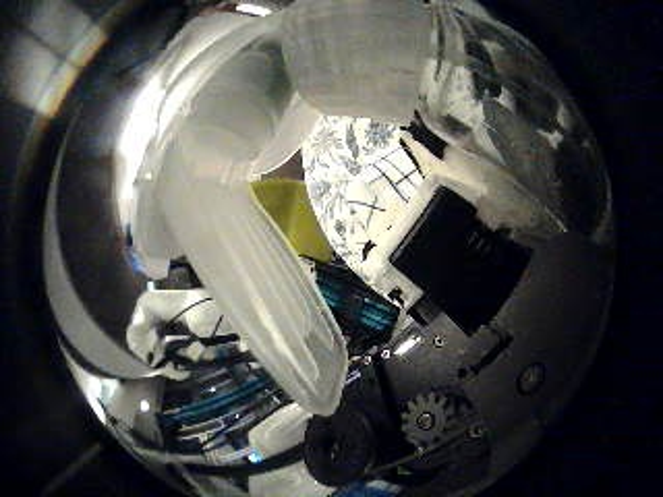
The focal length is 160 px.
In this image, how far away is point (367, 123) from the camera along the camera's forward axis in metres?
0.335

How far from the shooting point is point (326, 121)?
42.5 cm

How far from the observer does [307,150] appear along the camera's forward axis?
499 mm

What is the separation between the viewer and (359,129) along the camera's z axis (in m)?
0.353

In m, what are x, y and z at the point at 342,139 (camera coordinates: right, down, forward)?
(0.039, -0.299, 0.393)

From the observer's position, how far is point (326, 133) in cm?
43.0

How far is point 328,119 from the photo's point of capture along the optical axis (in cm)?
41.8

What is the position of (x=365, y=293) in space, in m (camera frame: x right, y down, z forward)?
(0.115, 0.150, 0.477)

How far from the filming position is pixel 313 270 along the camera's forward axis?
631 millimetres

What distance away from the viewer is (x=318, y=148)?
1.521 feet

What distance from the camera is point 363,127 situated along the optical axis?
0.344 metres
